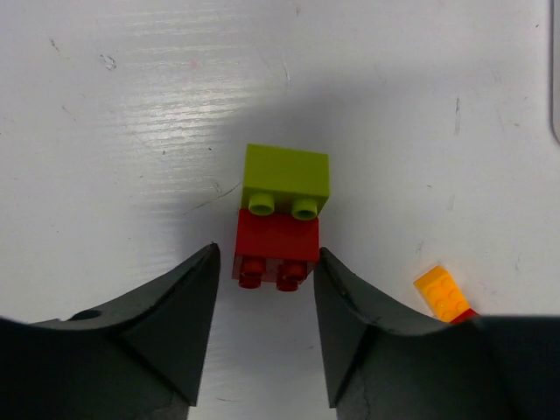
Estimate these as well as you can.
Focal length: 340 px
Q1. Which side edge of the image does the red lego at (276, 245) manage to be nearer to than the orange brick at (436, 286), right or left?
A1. Left.

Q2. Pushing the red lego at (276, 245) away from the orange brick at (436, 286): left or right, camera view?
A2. Left.

